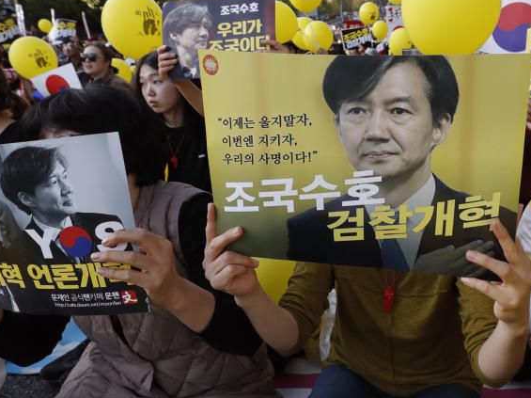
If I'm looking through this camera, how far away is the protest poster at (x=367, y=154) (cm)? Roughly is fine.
62 cm.
